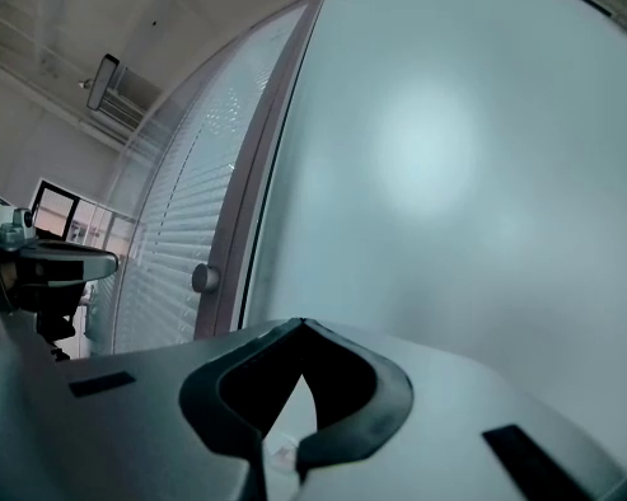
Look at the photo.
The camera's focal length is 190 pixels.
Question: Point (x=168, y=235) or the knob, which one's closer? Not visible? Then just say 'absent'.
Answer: the knob

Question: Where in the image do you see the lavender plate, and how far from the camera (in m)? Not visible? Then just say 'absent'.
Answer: absent

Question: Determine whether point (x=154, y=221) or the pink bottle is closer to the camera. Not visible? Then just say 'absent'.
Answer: absent

